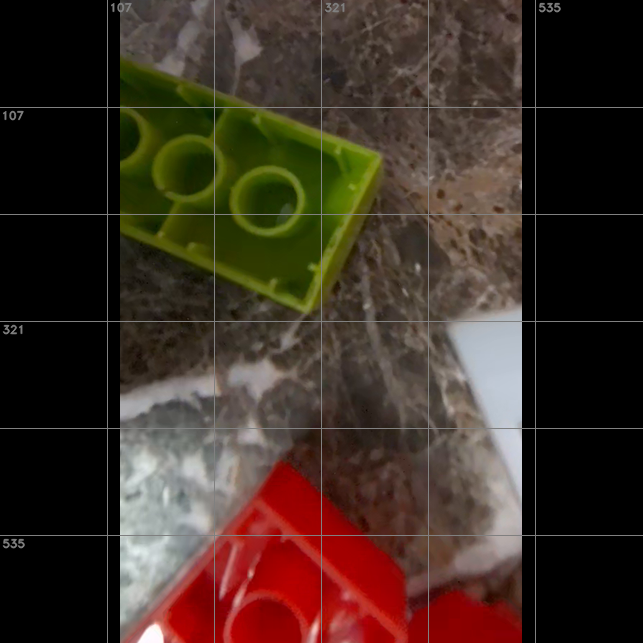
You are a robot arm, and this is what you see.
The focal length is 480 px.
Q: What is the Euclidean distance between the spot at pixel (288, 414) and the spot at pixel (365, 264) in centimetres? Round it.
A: 4 centimetres
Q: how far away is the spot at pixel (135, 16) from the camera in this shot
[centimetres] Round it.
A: The camera is 11 centimetres from the spot at pixel (135, 16).
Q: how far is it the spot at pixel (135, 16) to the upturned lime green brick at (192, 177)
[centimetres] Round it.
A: About 5 centimetres.
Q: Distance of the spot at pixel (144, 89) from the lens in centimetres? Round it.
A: 10 centimetres or so.
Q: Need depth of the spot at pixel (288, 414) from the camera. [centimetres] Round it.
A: 11 centimetres from the camera.
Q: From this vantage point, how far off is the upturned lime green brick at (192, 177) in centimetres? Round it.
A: Close to 10 centimetres.
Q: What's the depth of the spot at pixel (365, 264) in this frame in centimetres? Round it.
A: It's roughly 11 centimetres from the lens.
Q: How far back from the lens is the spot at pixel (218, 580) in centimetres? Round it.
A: Depth: 10 centimetres.
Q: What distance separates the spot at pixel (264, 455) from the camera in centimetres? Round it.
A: That's 12 centimetres.
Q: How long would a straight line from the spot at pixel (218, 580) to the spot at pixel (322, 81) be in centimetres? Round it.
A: Roughly 10 centimetres in a straight line.
